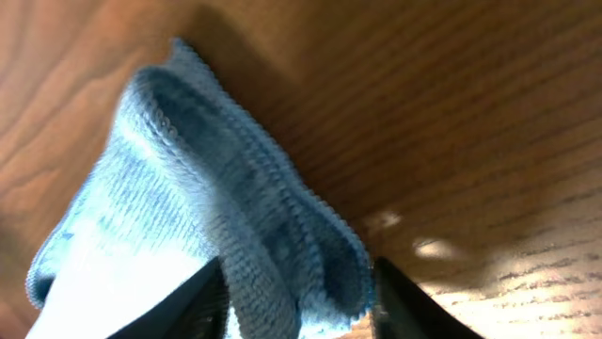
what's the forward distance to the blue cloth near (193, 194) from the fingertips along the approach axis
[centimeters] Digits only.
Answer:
1.0
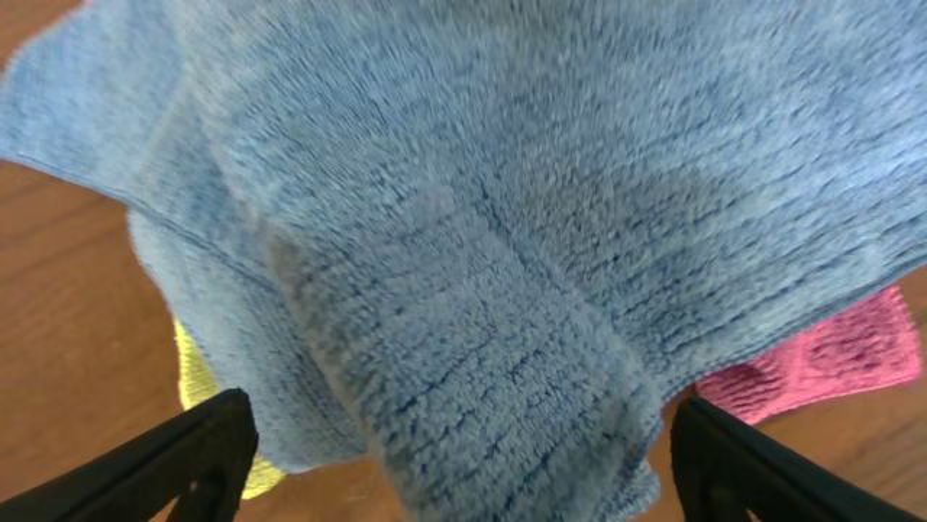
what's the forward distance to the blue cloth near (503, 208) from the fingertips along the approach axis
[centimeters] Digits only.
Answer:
3.5
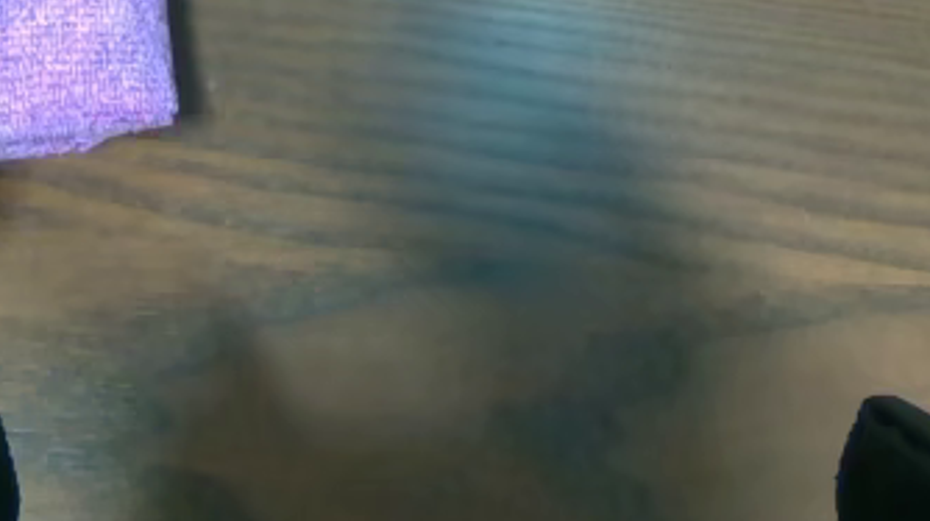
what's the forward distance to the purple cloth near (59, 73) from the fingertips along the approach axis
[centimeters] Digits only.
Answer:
8.3
